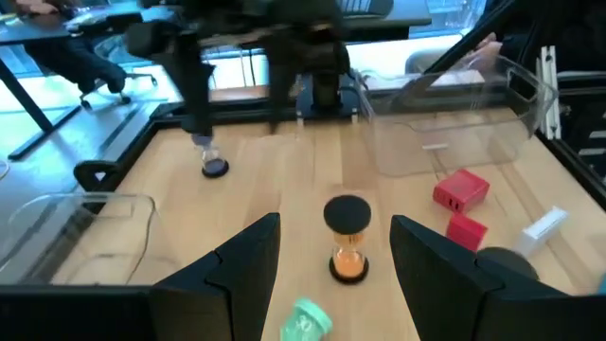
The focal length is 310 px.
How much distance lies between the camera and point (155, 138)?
0.624 meters

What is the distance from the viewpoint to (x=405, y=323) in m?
0.309

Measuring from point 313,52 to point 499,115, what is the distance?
451 millimetres

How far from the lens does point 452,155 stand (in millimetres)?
456

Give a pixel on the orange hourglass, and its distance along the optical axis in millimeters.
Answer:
(349, 236), 290 millimeters

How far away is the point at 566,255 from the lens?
13.65 inches

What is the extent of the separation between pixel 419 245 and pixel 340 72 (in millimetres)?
521

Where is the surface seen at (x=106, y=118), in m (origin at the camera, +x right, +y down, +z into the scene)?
(-1.688, -0.463, 2.571)

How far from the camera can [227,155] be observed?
558 millimetres

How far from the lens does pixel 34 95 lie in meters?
2.939

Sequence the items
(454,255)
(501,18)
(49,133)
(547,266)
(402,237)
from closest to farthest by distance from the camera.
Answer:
(454,255) → (402,237) → (547,266) → (501,18) → (49,133)

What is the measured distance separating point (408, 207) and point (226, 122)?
1.326ft

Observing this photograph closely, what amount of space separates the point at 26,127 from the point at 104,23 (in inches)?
65.46

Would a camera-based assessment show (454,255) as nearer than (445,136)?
Yes

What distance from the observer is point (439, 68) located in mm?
544

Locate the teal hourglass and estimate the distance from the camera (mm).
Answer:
(305, 321), 286 mm

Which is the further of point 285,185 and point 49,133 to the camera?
point 49,133

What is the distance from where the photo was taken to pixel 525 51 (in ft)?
1.696

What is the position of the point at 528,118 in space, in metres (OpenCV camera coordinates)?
(0.315, -0.077, 0.429)
